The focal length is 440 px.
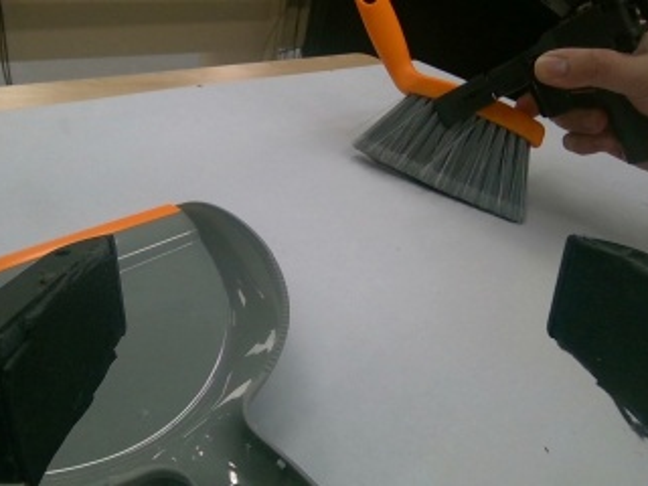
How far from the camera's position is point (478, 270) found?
0.286 m

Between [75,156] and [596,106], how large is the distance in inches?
14.36

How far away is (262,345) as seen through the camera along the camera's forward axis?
183 mm

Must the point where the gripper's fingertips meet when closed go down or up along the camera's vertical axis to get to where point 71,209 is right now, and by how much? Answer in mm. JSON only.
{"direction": "up", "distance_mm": 26}

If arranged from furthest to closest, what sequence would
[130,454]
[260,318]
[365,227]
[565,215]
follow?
[565,215], [365,227], [260,318], [130,454]

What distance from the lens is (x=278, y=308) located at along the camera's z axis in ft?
0.612

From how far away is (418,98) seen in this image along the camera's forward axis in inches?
14.21

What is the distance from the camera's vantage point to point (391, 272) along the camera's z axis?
26.5 centimetres

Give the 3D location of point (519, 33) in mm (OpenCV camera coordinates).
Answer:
(412, -445, 961)

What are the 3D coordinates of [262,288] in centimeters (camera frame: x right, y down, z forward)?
(-2.9, 2.1, 20.2)

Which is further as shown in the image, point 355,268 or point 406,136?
point 406,136

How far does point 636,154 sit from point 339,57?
0.466 m

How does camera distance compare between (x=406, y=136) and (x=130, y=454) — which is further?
(x=406, y=136)

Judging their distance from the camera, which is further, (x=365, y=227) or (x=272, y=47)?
(x=272, y=47)

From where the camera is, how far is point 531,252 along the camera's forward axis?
0.317 m

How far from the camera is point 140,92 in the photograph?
17.34 inches

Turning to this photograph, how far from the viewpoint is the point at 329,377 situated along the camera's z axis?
0.195 metres

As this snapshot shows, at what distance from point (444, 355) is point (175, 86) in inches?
16.28

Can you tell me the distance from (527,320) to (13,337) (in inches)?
10.10

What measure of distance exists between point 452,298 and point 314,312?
0.085m

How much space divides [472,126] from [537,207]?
90mm

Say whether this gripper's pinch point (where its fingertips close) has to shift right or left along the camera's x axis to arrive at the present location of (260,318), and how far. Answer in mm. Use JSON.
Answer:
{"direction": "left", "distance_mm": 30}

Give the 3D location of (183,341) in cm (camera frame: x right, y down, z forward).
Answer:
(-6.2, 4.3, 18.9)

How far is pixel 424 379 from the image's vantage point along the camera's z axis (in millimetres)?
206

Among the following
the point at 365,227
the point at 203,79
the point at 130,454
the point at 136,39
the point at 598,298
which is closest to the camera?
the point at 598,298

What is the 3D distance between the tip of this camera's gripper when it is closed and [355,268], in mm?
148

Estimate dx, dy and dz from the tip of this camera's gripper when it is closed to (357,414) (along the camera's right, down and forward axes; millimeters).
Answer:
(12, 65, 71)
